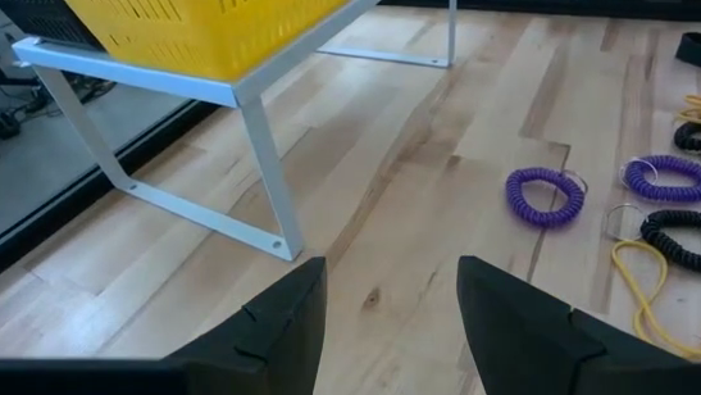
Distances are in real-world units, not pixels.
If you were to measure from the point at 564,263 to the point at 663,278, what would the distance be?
0.173 feet

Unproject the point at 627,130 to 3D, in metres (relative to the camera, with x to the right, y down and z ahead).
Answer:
(0.234, -0.057, 0.344)

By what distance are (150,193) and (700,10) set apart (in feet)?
2.01

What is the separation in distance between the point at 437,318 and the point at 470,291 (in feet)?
0.52

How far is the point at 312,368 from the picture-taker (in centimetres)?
8.6

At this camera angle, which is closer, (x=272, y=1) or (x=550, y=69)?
(x=272, y=1)

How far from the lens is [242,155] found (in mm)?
397

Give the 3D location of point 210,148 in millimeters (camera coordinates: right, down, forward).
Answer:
(-138, -49, 414)

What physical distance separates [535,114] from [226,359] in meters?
0.39

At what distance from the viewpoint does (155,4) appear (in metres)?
0.19

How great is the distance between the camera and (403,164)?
1.160 ft

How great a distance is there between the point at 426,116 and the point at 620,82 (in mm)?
193

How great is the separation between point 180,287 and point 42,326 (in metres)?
0.09

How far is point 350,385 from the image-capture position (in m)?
0.22

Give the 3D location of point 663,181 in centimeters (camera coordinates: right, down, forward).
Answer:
(22.7, -1.2, 29.4)

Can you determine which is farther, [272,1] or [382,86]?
[382,86]

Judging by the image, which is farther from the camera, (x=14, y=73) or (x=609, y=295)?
(x=14, y=73)

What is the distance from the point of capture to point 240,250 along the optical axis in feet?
1.01

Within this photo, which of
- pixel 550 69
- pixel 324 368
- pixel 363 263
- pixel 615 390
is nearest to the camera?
pixel 615 390

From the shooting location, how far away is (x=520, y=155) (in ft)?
1.11

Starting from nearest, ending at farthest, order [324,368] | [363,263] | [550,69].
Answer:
1. [324,368]
2. [363,263]
3. [550,69]

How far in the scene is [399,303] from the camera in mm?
254

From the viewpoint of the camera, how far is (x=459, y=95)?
16.59 inches
